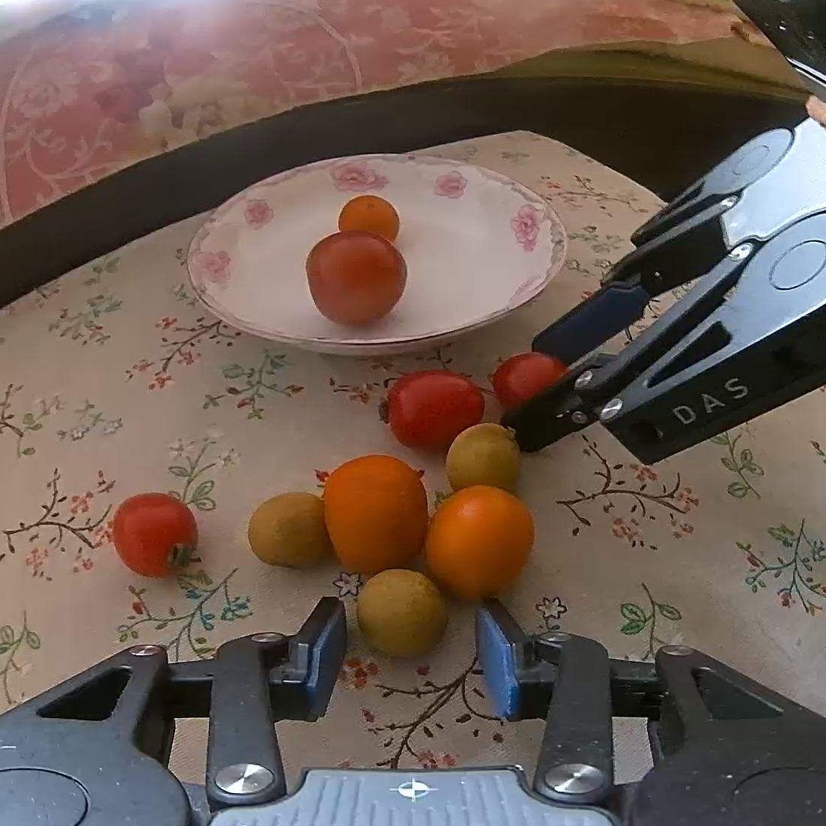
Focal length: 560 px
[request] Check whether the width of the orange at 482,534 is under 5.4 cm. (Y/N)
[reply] Y.
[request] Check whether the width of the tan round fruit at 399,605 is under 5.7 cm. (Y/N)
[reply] Y.
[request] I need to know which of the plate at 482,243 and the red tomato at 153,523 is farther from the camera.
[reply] The plate.
